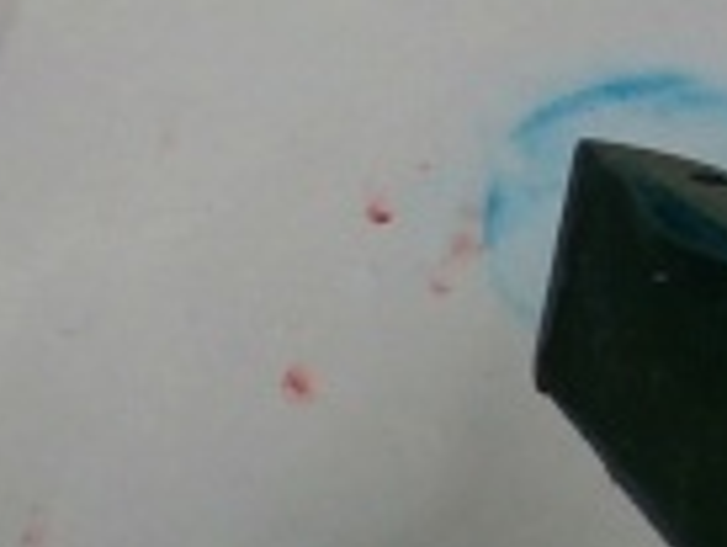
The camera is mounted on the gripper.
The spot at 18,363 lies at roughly 165 mm from the camera.
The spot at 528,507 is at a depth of 144 mm.
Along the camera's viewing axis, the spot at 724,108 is 175 mm out.
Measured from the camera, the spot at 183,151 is 185 mm away.
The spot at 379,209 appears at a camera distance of 173 mm.
